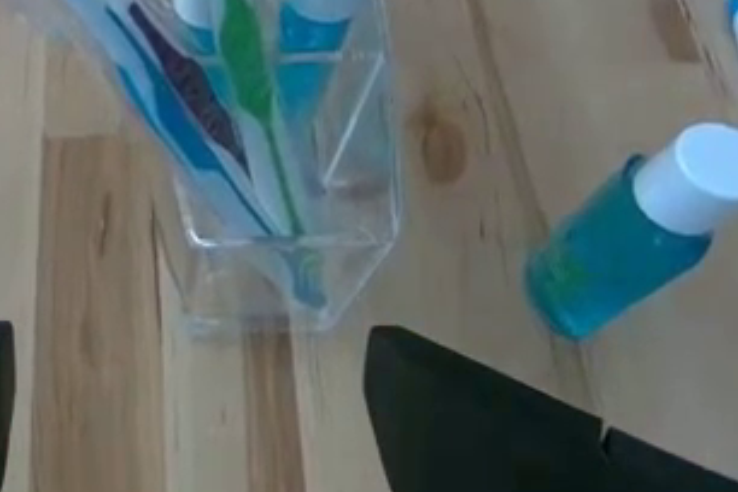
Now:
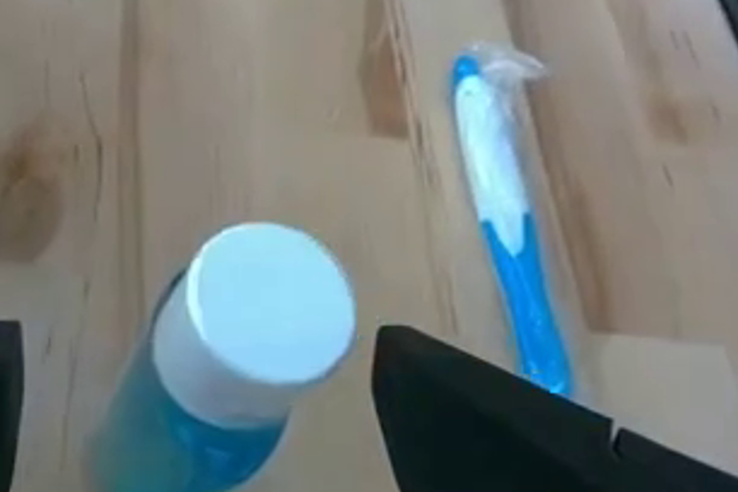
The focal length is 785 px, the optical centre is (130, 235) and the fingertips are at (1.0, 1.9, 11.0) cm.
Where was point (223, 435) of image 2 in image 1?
[682, 240]
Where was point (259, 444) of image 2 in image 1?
[698, 248]
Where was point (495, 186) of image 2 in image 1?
out of view
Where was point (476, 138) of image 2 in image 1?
out of view
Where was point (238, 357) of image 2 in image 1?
[710, 193]
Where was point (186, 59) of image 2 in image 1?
[523, 30]
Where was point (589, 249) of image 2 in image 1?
out of view
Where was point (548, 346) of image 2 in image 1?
out of view
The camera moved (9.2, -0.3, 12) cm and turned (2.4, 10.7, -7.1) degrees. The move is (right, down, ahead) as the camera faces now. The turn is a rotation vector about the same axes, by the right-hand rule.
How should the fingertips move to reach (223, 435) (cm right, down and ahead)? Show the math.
Match in image 1: (682, 240)
Lens distortion: small
With the camera's turn undone = (682, 240) rotated by (-2.4, -10.7, 7.1) degrees = (482, 324)
Shift in x = 482 − 223 = 259 px
Pixels from centre = 482 − 130 = 352 px
Depth = (focal length × move right − pixels from centre × move ahead) / shift = (785 × 9.2 − 352 × 12) / 259 = (7222 − 4224) / 259 = 2998 / 259 = 11.6 cm
Right of the camera = (x − centre x) × depth / focal length = (223 − 130) × 11.6 / 785 = 1.4 cm
Down from the camera = (y − centre y) × depth / focal length = (435 − 235) × 11.6 / 785 = 3.0 cm
From the fingertips = (right, down, depth) − fingertips = (1.4, 3.0, 11.6) − (1.0, 1.9, 11.0) = (0.4, 1.1, 0.6) cm
Between the fingers? maybe
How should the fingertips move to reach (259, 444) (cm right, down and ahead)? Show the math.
Match in image 1: (698, 248)
Lens distortion: small
With the camera's turn undone = (698, 248) rotated by (-2.4, -10.7, 7.1) degrees = (494, 332)
Shift in x = 494 − 259 = 235 px
Pixels from centre = 494 − 130 = 364 px
Depth = (focal length × move right − pixels from centre × move ahead) / shift = (785 × 9.2 − 364 × 12) / 235 = (7222 − 4368) / 235 = 2854 / 235 = 12.1 cm
Right of the camera = (x − centre x) × depth / focal length = (259 − 130) × 12.1 / 785 = 2.0 cm
Down from the camera = (y − centre y) × depth / focal length = (444 − 235) × 12.1 / 785 = 3.2 cm
From the fingertips = (right, down, depth) − fingertips = (2.0, 3.2, 12.1) − (1.0, 1.9, 11.0) = (1.0, 1.3, 1.1) cm
Between the fingers? maybe
